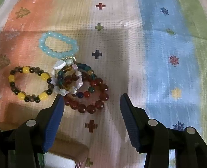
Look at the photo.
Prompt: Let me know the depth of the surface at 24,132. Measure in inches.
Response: ~2.6 in.

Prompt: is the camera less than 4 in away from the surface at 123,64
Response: No.

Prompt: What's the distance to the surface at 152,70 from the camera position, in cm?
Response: ~20.5 cm.

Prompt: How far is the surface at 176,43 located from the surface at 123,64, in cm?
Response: ~11.7 cm.

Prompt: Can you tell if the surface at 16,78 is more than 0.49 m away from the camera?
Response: No.

